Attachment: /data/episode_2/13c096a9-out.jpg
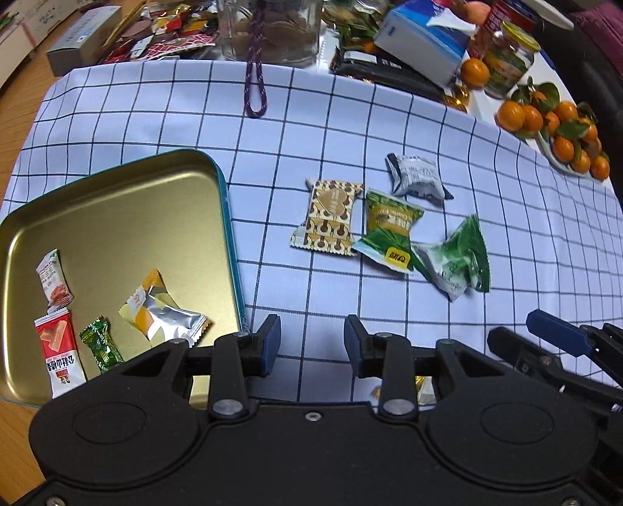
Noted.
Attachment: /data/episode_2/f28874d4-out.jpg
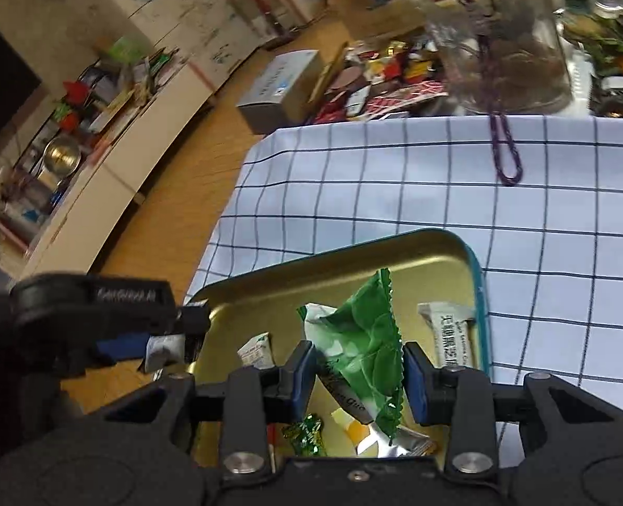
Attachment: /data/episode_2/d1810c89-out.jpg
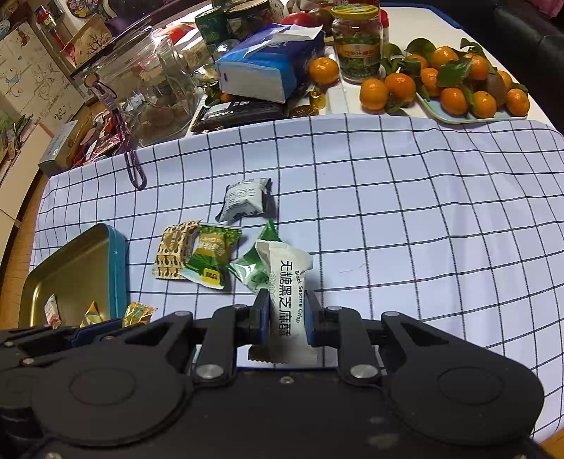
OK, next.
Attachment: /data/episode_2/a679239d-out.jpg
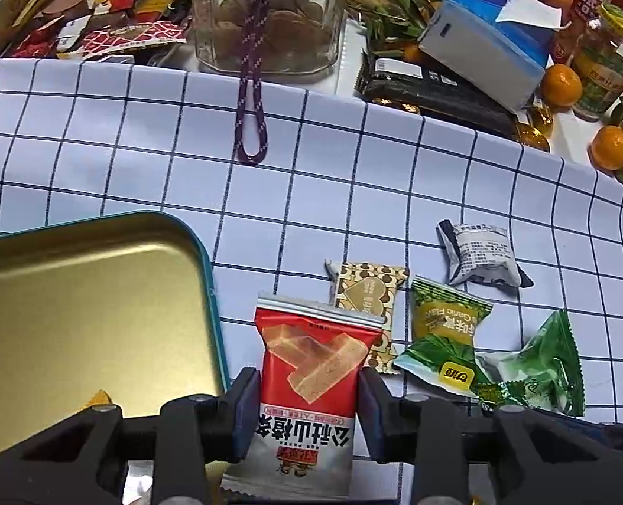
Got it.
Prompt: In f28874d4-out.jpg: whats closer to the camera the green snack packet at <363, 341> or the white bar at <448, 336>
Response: The green snack packet

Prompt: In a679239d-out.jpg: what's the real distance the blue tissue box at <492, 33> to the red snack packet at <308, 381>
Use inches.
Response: 11.8in

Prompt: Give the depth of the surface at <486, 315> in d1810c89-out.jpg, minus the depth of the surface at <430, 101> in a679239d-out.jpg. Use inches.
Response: -6.1in

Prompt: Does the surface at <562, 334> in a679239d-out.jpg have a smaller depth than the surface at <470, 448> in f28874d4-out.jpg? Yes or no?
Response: No

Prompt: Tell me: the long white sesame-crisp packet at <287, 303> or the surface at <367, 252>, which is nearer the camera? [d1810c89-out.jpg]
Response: The long white sesame-crisp packet at <287, 303>

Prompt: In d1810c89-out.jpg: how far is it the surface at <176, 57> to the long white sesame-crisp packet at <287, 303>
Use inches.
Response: 16.6in

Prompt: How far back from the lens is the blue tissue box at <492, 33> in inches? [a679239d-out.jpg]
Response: 11.7in

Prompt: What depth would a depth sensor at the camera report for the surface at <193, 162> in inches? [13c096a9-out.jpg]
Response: 9.4in

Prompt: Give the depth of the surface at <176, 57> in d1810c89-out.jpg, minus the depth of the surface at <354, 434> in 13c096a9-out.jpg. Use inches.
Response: 11.1in

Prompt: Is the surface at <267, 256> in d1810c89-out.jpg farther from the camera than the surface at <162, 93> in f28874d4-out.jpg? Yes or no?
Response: No

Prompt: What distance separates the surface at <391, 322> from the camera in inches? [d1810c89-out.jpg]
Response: 3.3in

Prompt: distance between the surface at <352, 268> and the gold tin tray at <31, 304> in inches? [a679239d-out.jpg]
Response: 8.3in

